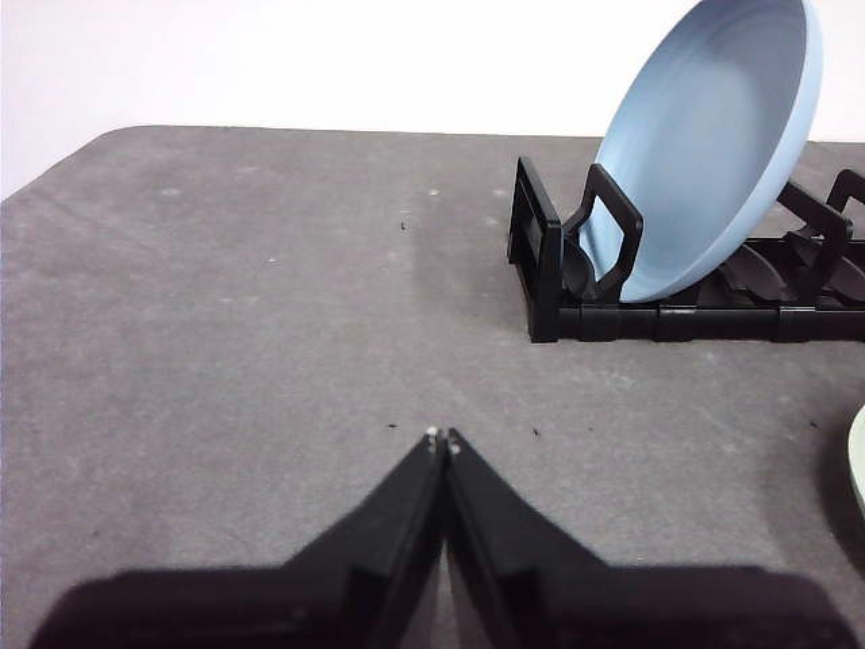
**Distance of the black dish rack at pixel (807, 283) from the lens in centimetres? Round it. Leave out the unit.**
38

